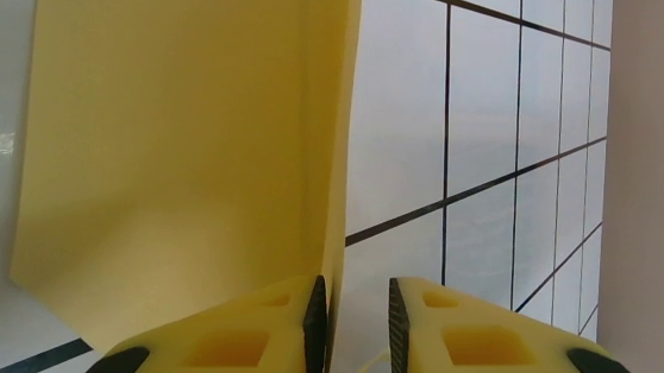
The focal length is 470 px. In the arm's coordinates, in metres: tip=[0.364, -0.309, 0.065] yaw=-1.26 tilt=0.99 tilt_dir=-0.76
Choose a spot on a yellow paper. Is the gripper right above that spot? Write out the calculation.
Yellow paper: pixel (182, 189)
Going straight down, the gripper lands at: (197, 247)
Gap right in the picture: about -0.004 m
Gap up in the picture: about 0.016 m
Picture right, in the arm's axes = (cos(yaw), sin(yaw)) = (cos(-1.26), sin(-1.26)) = (0.306, -0.952)
Picture up, in the arm's axes = (-sin(yaw), cos(yaw)) = (0.952, 0.306)
Move = gap right * picture right + gap up * picture up = -0.004 * (0.306, -0.952) + 0.016 * (0.952, 0.306) = (0.014, 0.009) m
New position = tip + move = (0.364, -0.309) + (0.014, 0.009) = (0.378, -0.300) m
Length of the move = sqrt(0.014^2 + 0.009^2) = 0.017 m
Lined up (within 0.02 m)? 0.017 < 0.02, so yes
